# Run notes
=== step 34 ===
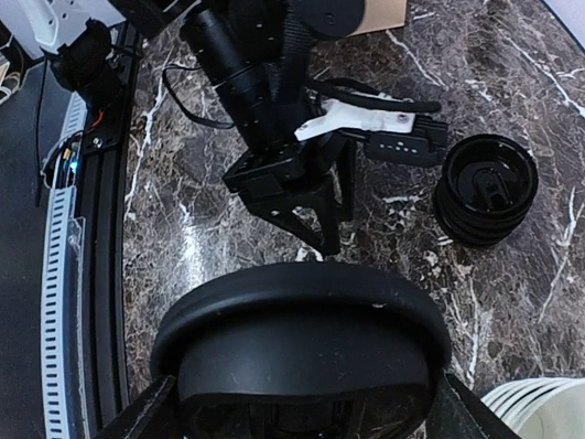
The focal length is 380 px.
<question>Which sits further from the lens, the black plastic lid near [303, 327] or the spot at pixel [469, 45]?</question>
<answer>The spot at pixel [469, 45]</answer>
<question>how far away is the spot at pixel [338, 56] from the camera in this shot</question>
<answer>479 millimeters</answer>
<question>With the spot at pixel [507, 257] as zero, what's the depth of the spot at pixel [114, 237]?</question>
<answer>74 millimeters</answer>
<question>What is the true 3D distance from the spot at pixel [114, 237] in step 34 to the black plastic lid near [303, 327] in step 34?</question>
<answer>399 millimeters</answer>
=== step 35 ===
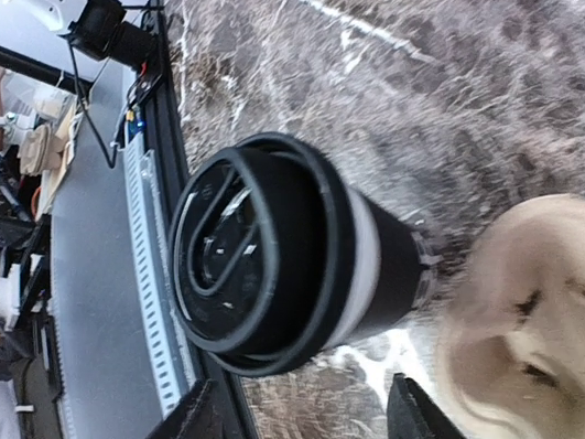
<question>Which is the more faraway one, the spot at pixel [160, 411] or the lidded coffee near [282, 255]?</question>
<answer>The spot at pixel [160, 411]</answer>
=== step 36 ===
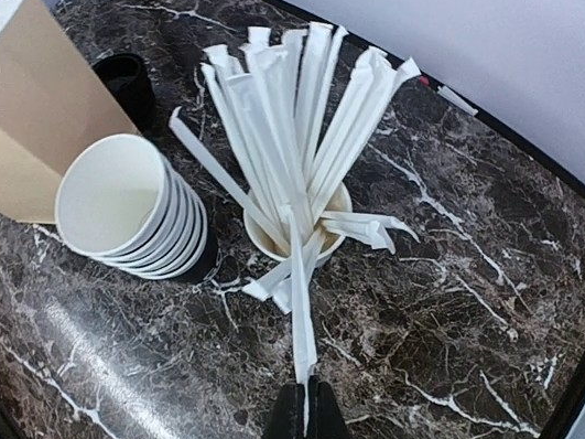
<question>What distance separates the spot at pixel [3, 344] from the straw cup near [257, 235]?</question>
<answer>402 millimeters</answer>
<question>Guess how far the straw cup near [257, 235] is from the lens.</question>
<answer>305 millimeters</answer>
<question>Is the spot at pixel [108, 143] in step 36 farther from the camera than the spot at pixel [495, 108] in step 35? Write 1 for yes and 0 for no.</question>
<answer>1</answer>
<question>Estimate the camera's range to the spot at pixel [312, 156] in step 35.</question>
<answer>116 millimeters</answer>
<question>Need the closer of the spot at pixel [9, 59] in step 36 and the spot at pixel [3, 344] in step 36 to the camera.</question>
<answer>The spot at pixel [9, 59] in step 36</answer>
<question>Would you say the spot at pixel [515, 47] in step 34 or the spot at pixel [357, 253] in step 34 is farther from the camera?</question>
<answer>The spot at pixel [515, 47] in step 34</answer>
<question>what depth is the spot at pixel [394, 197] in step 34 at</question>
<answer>388 millimeters</answer>
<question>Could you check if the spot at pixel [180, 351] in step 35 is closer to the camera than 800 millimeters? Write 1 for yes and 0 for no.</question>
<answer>1</answer>
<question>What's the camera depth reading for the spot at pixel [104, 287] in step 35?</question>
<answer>466 millimeters</answer>
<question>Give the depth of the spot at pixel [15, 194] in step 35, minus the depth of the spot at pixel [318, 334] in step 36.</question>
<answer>2481 millimeters</answer>
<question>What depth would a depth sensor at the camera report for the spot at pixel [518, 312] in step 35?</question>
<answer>153 millimeters</answer>
